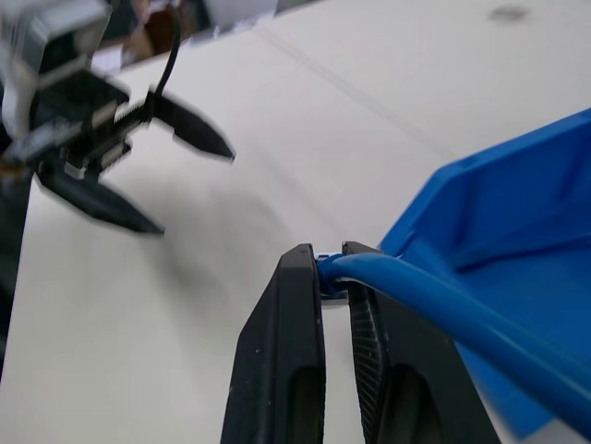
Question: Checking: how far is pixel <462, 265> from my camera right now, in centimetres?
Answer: 22.7 centimetres

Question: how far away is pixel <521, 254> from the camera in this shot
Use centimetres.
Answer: 23.3 centimetres

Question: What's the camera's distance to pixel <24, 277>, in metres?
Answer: 0.332 metres

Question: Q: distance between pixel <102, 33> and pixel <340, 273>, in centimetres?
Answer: 20.6 centimetres

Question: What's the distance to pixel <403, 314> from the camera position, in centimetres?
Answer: 6.6 centimetres

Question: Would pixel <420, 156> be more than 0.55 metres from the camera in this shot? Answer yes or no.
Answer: No

